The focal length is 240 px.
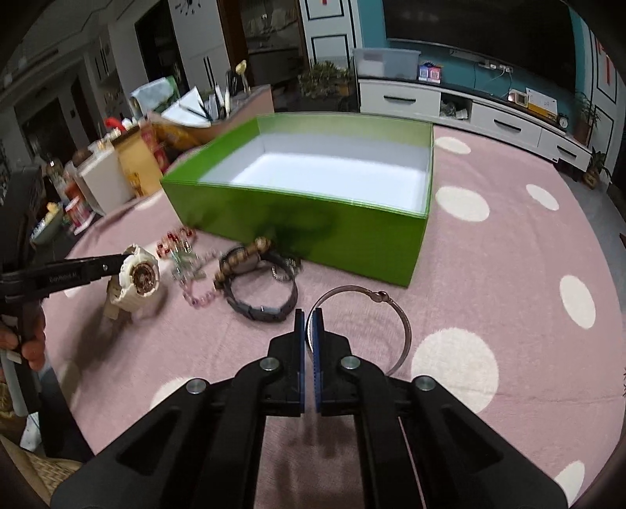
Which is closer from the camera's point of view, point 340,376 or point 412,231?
point 340,376

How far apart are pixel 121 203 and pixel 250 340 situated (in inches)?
17.42

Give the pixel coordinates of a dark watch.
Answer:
[266, 302]

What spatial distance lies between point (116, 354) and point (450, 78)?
7.467 ft

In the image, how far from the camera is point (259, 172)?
34.6 centimetres

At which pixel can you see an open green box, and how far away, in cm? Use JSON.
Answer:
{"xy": [313, 231], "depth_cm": 18.2}

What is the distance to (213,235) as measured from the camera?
26.2cm

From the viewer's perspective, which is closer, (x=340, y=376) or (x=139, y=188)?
(x=340, y=376)

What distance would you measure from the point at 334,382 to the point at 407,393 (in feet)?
0.085

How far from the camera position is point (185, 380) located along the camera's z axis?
15.1cm

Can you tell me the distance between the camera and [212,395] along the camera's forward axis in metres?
0.066

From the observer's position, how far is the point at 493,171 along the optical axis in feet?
0.961

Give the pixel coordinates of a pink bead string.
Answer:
(200,294)

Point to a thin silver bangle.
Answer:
(395, 309)

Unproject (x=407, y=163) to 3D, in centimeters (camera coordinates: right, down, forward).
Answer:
(13.6, -12.7, 30.0)

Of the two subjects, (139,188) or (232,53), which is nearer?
(139,188)

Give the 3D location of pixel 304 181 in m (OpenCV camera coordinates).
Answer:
(-0.007, -0.097, 0.310)

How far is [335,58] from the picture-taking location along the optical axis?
1.541 meters

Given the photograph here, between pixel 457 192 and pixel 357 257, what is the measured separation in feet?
0.634

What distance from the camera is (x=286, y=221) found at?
188mm

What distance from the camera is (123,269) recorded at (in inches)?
6.29
